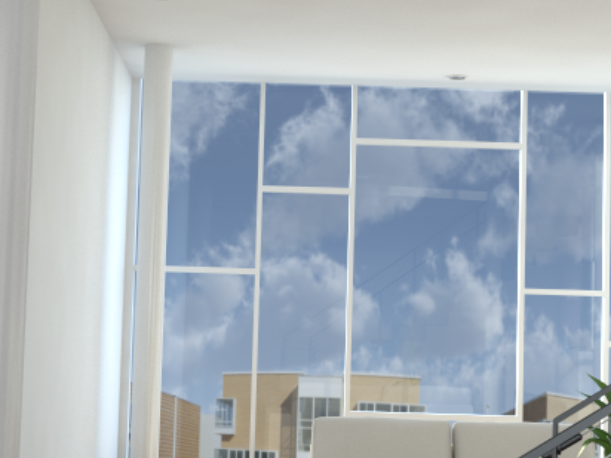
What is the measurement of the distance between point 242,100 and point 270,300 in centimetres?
120

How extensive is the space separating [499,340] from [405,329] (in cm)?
55

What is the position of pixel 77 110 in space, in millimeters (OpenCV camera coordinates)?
(-975, -508, 5592)

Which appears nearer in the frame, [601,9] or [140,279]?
[601,9]

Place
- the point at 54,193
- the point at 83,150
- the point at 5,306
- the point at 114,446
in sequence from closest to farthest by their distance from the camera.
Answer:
1. the point at 5,306
2. the point at 54,193
3. the point at 83,150
4. the point at 114,446

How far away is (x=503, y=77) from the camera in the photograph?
747cm

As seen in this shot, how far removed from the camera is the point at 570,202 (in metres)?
7.85

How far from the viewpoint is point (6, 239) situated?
8.54 feet

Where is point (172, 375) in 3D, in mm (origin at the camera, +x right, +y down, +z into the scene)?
(-779, 861, 7690)

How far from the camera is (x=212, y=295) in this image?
25.4 feet

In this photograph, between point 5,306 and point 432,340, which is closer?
point 5,306

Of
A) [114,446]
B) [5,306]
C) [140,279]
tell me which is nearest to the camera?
[5,306]

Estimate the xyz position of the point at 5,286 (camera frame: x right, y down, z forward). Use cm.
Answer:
(-60, 12, 260)

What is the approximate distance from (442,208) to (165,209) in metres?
1.87

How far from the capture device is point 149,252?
6.68 metres

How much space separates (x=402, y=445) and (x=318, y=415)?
1.82 metres

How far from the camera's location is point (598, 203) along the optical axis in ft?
25.8

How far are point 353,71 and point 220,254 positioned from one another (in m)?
1.34

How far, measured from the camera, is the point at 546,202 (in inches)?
309

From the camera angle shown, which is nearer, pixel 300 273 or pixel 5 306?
pixel 5 306

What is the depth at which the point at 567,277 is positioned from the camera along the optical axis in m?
7.82

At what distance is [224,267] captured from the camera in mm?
7748

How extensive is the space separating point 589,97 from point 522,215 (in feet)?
2.71
